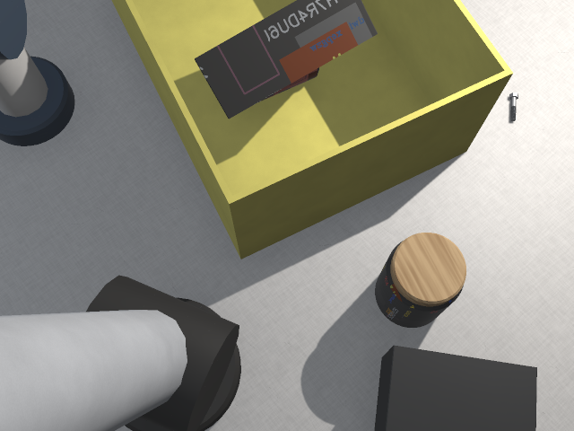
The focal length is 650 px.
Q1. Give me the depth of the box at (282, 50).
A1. About 63.7 cm.

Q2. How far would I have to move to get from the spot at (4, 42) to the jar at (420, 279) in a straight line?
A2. About 45.6 cm.

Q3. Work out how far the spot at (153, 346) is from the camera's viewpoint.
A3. About 45.3 cm.

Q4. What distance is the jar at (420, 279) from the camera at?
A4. About 61.0 cm.

